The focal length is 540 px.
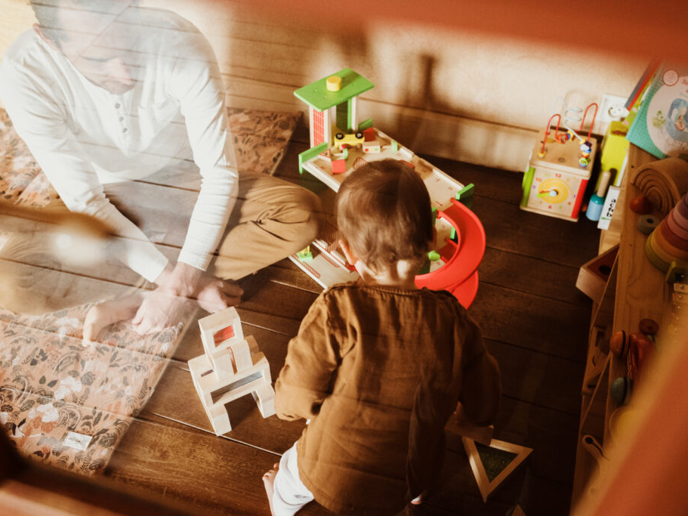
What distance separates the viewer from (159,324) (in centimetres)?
113

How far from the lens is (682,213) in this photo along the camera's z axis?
89 cm

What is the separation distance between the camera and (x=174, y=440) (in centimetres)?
127

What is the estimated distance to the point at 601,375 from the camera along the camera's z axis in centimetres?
115

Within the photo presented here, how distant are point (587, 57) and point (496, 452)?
1.07 m

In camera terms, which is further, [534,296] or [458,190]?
[534,296]

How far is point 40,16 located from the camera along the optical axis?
0.67 meters

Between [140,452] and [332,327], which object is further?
[140,452]

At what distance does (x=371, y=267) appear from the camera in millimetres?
791

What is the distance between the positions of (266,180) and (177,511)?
583mm

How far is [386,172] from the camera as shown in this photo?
0.74m

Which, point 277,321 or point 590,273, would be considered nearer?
point 277,321

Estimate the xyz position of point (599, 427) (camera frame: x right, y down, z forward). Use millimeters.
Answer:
(524, 349, 1119)

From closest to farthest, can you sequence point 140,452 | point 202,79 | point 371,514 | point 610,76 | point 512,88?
point 610,76 → point 512,88 → point 202,79 → point 371,514 → point 140,452

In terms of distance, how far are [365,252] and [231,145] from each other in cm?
36

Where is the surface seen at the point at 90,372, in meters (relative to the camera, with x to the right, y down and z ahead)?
(-0.58, 0.26, 1.23)

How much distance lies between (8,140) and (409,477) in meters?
0.84

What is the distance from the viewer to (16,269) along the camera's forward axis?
951 mm

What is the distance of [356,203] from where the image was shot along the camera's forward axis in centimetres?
75

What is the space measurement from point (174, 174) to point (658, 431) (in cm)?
89

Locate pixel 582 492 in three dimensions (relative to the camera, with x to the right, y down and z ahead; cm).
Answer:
(30, 30, 69)

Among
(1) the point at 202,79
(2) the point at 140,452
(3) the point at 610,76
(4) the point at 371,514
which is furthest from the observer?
(2) the point at 140,452

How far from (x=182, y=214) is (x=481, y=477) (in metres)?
0.86
